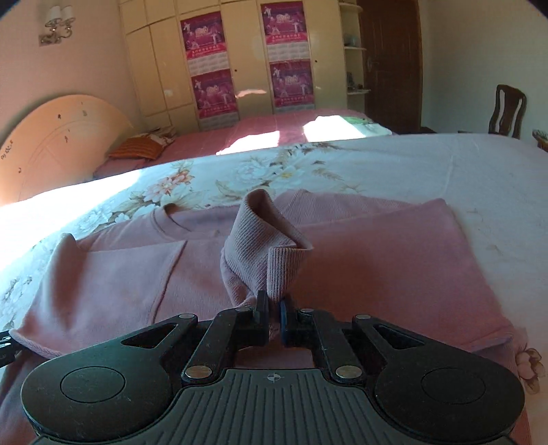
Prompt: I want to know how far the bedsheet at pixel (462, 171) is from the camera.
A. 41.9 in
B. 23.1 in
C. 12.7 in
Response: C

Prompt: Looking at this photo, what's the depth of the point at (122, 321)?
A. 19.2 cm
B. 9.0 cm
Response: A

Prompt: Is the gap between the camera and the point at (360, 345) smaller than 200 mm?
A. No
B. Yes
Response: B

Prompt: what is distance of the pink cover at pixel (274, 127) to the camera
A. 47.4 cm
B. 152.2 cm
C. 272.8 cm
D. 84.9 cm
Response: B

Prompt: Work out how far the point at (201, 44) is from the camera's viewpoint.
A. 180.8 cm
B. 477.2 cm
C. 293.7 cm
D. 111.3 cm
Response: A

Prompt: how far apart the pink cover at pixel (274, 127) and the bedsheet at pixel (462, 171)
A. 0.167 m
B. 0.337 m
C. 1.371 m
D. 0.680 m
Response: C

